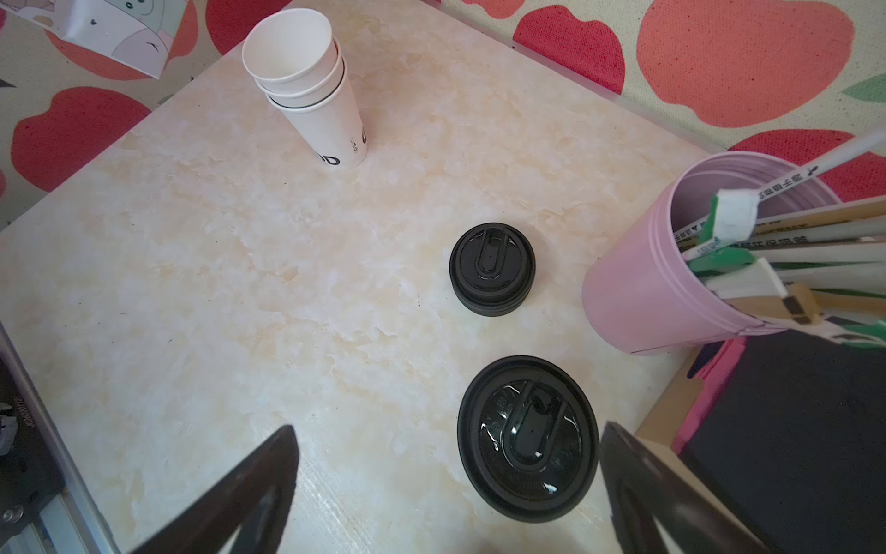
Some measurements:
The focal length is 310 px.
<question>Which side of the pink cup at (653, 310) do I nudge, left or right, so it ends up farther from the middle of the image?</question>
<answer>Left.</answer>
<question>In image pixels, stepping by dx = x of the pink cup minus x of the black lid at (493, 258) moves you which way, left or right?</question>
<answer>Right.</answer>
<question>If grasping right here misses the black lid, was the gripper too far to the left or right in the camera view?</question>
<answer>Left.</answer>
